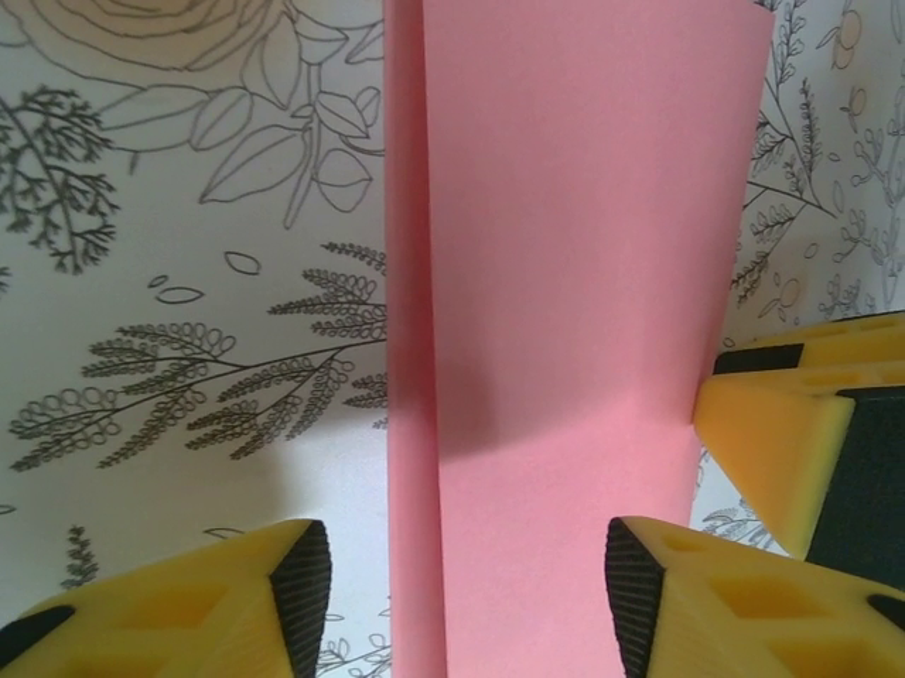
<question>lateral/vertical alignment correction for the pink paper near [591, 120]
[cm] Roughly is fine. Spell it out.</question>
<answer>Two centimetres to the right, six centimetres up</answer>
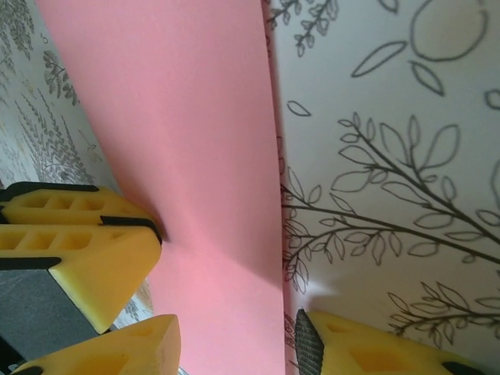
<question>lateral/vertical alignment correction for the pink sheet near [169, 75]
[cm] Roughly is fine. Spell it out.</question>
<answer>Two centimetres to the left, seven centimetres up</answer>
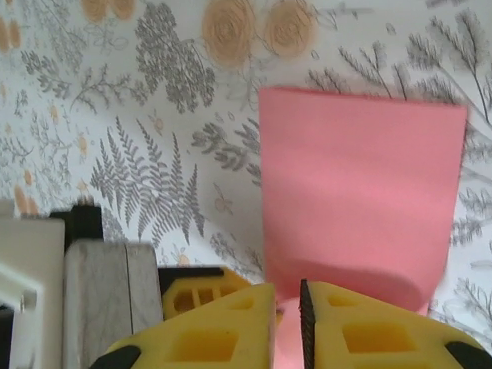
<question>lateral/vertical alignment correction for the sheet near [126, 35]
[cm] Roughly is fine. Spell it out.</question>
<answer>Eleven centimetres to the left, three centimetres up</answer>
